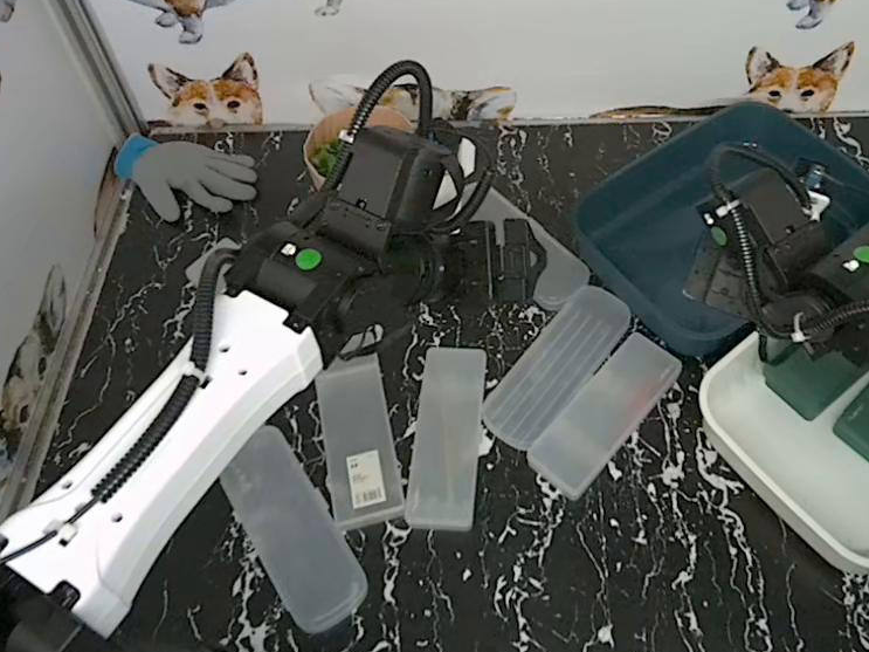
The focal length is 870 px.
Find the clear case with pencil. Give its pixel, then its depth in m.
(446, 446), 0.927 m
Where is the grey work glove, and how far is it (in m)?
(170, 171), 1.186 m
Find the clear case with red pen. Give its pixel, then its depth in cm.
(636, 372), 97.1 cm
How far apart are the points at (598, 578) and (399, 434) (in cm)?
25.4
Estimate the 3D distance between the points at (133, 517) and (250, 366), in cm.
9.4
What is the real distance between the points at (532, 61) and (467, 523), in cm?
63.1
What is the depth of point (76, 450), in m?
0.937
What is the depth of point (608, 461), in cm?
91.4
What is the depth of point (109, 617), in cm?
42.7
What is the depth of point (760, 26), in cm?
116.0
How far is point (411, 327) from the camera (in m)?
1.032
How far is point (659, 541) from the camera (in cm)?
87.1
